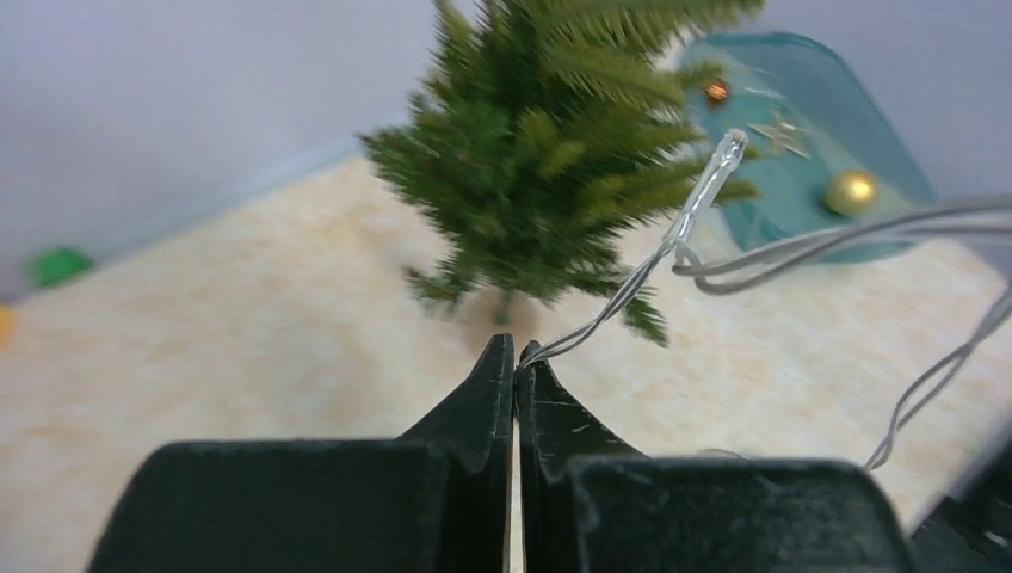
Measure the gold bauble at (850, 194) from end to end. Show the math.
Physical size ≈ 5.8 cm
Edges: (850, 171), (850, 216)
Size in the image = 216 - 171 = 45 px
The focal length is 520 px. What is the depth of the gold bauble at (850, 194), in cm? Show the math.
Depth = focal length × physical size / size in the image = 520 × 5.8 / 45 = 67.0 cm
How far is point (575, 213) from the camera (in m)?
0.273
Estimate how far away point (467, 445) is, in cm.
7.7
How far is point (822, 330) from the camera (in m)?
0.609
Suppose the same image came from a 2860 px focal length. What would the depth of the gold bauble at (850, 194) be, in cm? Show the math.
Depth = focal length × physical size / size in the image = 2860 × 5.8 / 45 = 368.6 cm
